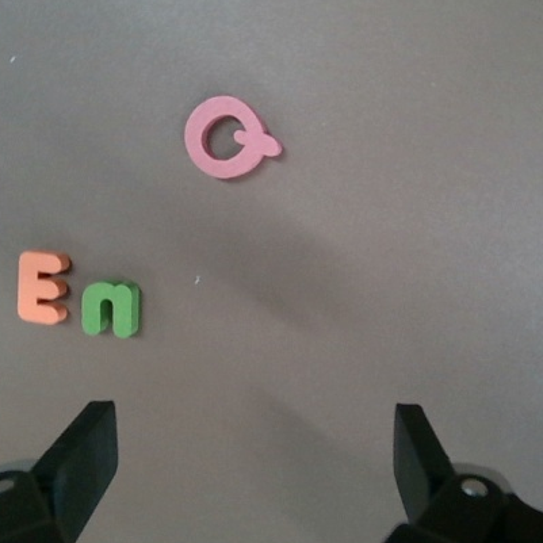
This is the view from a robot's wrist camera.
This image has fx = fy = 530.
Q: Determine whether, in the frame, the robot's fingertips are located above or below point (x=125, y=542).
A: above
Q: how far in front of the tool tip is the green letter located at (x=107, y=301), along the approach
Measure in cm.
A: 6.8 centimeters
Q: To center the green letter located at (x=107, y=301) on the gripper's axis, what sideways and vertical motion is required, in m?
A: left by 0.068 meters, up by 0.029 meters
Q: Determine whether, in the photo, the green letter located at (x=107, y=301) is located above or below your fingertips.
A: above
